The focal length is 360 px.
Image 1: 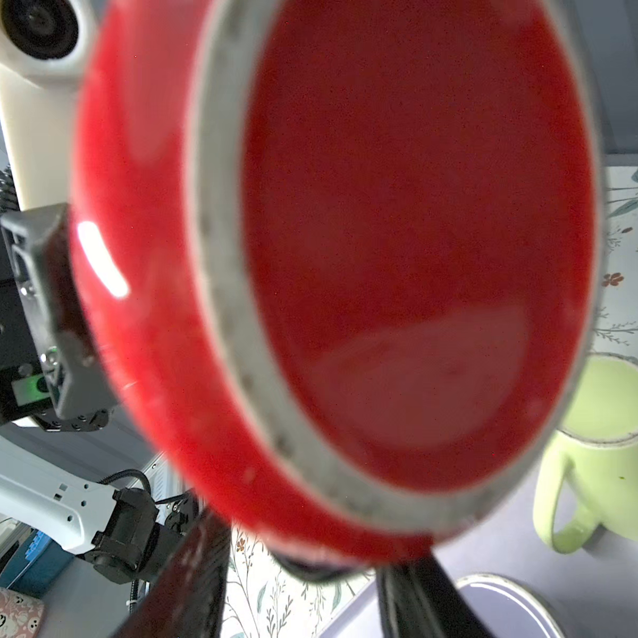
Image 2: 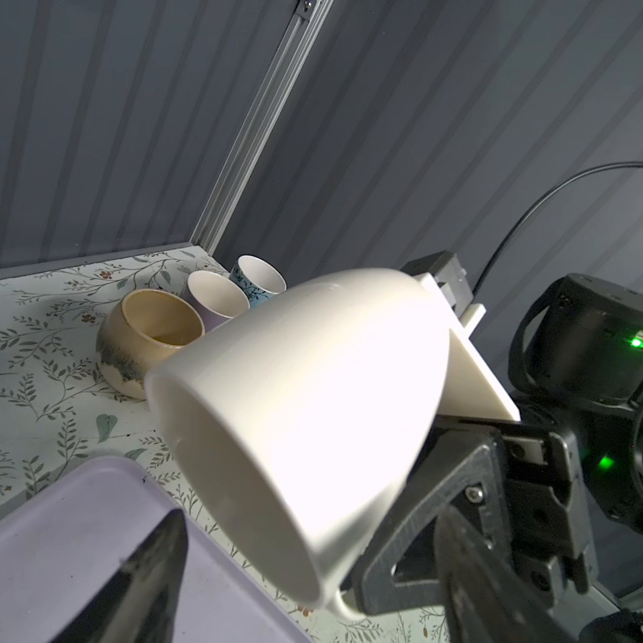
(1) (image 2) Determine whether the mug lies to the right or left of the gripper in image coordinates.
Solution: left
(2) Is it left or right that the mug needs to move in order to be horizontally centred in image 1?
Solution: left
